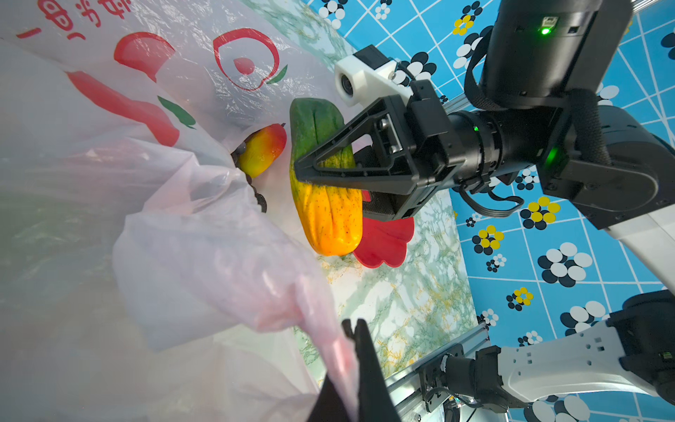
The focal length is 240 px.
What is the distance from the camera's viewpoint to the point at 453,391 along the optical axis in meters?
0.485

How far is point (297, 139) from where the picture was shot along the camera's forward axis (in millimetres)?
177

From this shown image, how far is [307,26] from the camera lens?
508 millimetres

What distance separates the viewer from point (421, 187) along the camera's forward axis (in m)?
0.158

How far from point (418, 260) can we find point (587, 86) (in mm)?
476

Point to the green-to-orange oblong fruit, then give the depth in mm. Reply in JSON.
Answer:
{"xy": [329, 215], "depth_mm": 158}

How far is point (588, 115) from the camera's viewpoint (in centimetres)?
14.9

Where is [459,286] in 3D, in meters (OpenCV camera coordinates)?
(0.314, 0.249, 0.695)

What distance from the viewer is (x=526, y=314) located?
2.257 feet

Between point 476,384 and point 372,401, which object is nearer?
point 372,401

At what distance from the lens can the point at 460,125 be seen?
181mm

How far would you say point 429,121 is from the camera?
150 millimetres

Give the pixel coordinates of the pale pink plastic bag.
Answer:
(109, 181)

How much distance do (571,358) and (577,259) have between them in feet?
1.404

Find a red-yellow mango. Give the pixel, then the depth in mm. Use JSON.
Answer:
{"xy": [262, 154], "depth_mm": 299}

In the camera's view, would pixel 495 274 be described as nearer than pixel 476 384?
No

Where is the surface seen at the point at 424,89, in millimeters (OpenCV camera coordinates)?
(48, -67, 160)

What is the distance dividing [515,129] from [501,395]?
46.0cm

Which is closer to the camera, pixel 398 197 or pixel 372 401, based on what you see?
pixel 372 401

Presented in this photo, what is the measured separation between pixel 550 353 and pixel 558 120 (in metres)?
0.363
